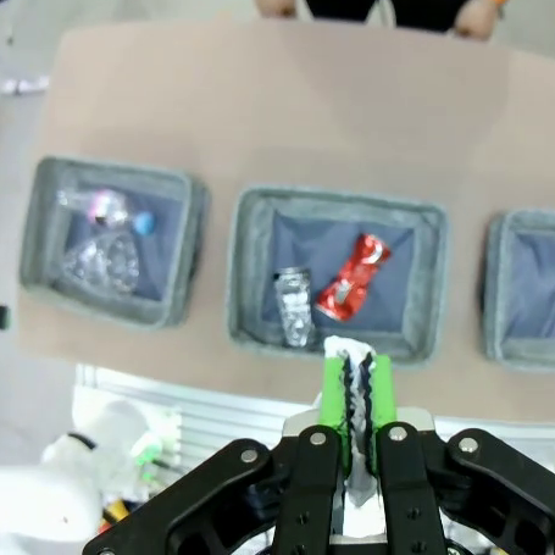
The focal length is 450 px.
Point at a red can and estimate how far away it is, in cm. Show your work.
Pixel: (342, 299)
Edge pixels: (329, 316), (381, 240)
Size in pixels = √((381 − 329)² + (316 − 240)²) = 92 px
Physical size ≈ 12.3 cm
Distance from the camera = focal length × physical size ÷ size in pixels = 450 × 12.3 ÷ 92 = 60.2 cm
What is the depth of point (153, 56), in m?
0.645
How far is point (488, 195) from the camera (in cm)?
64.5
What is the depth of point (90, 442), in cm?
62.6
